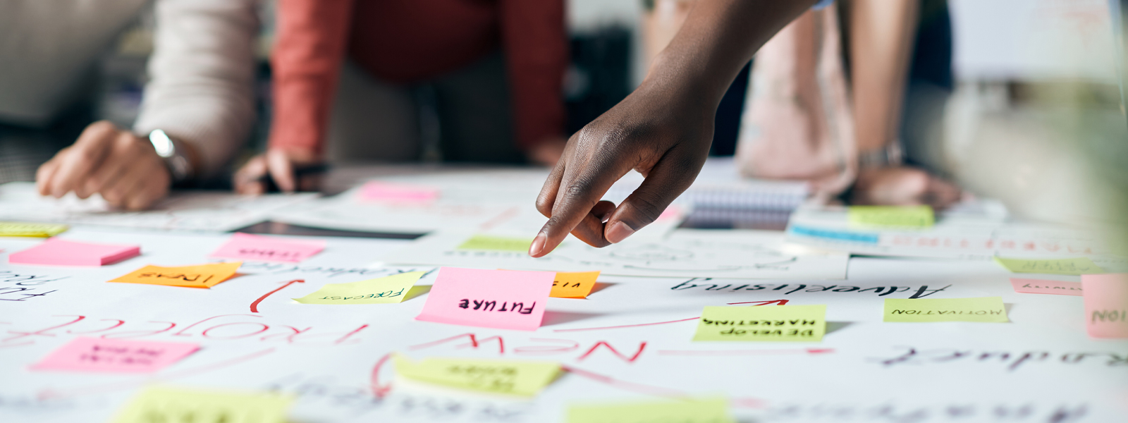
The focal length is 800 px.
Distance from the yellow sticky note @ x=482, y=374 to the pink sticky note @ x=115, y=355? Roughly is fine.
Best guess: 0.19 m.
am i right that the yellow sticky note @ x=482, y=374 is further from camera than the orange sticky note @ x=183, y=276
No
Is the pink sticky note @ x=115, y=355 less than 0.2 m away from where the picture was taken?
No
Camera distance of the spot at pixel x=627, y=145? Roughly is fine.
Roughly 0.48 m.
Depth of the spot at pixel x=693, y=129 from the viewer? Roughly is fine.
Depth: 0.50 m.
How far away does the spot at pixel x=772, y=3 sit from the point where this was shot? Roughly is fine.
0.54 m from the camera.
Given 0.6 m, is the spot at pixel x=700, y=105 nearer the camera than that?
Yes
